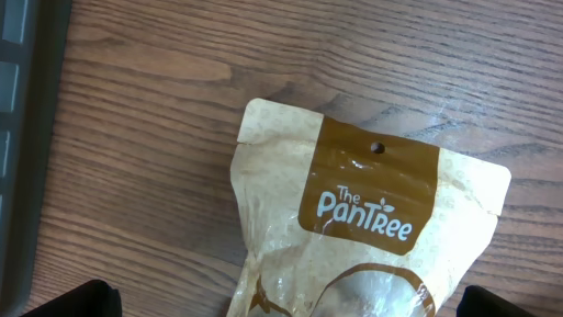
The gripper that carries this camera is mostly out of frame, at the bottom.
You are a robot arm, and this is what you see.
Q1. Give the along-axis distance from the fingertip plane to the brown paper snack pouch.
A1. 8.8 centimeters

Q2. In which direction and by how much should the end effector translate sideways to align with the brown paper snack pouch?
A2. 4.4 centimeters to the right

